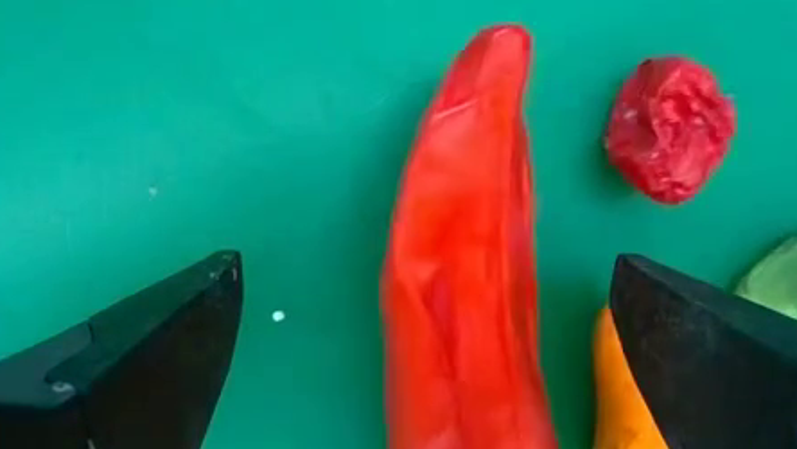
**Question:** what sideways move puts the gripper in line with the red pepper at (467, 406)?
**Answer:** 11mm right.

